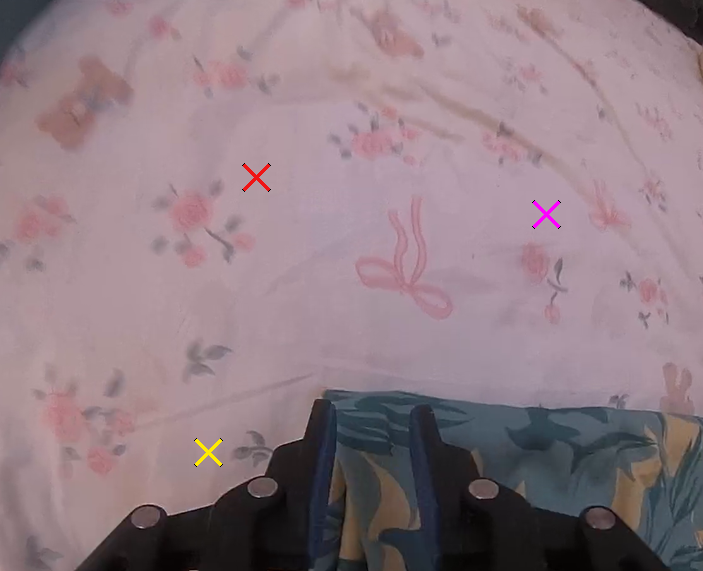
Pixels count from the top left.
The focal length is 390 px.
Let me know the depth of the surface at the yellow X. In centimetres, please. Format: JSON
{"value_cm": 13.7}
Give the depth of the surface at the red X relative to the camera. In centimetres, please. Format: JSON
{"value_cm": 18.7}
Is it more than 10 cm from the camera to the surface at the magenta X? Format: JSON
{"value": true}
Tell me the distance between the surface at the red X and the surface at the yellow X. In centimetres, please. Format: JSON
{"value_cm": 13.0}
